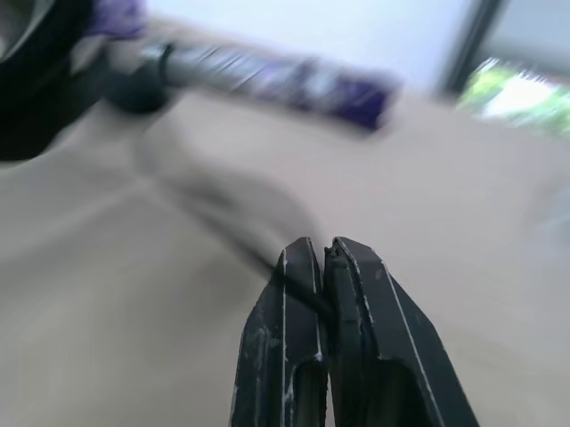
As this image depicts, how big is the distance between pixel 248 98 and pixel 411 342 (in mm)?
298

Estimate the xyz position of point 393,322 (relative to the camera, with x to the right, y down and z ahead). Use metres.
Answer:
(0.020, 0.019, 0.063)

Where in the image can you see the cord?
(254, 253)

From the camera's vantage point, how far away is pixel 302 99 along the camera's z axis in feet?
1.018

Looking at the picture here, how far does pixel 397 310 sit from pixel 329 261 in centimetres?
2.0

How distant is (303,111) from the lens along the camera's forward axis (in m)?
0.320

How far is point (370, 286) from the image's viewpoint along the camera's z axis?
0.228ft

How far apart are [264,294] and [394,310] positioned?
26 mm

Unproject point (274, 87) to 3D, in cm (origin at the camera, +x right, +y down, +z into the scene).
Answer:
(-0.4, -11.2, 31.1)

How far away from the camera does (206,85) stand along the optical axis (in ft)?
1.073

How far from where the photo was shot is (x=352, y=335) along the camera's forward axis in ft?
0.208

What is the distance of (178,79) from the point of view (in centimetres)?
33.3

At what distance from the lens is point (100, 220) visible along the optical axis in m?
0.182

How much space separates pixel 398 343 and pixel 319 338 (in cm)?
1.3

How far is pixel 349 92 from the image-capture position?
1.006ft
